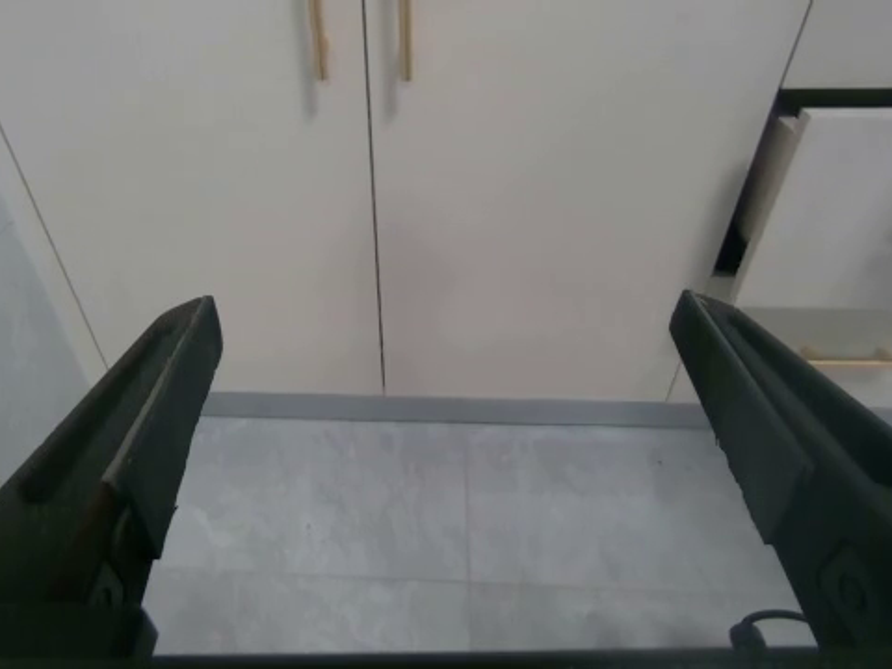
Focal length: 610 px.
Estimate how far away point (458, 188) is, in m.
0.656
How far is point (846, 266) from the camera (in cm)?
65.9
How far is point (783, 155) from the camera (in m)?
0.605
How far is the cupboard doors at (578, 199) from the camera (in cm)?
66.1
